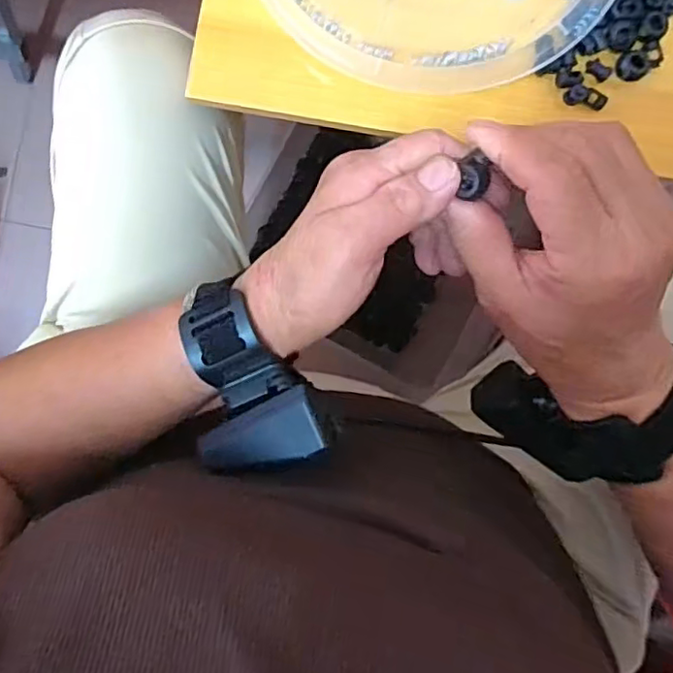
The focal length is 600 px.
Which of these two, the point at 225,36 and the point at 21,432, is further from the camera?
the point at 225,36

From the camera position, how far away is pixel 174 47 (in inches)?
13.98

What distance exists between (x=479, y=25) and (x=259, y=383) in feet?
0.84

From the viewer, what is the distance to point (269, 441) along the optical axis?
0.28m

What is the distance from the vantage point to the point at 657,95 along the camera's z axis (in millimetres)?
365

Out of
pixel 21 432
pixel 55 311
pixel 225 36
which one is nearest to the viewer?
pixel 21 432

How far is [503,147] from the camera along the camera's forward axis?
0.765 feet

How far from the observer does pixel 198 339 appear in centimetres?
27.7

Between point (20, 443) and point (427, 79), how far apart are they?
0.988ft

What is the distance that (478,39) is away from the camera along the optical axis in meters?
0.35

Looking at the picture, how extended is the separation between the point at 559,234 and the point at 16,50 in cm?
80.3

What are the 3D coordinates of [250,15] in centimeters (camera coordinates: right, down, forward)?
(-5.3, -19.8, 33.4)

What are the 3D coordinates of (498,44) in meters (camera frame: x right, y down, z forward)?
(0.095, -0.176, 0.345)

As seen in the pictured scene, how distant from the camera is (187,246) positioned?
37.8 centimetres

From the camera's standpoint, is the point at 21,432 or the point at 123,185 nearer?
the point at 21,432

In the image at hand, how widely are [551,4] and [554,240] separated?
20.6 centimetres

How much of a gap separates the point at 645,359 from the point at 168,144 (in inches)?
11.03

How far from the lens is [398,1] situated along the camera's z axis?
1.121 ft

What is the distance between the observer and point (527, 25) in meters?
0.35

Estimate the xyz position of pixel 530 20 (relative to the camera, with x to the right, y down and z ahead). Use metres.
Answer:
(0.116, -0.193, 0.350)

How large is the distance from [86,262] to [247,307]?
159mm

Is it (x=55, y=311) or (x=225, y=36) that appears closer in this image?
(x=225, y=36)

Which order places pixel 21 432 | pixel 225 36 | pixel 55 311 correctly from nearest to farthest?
1. pixel 21 432
2. pixel 225 36
3. pixel 55 311
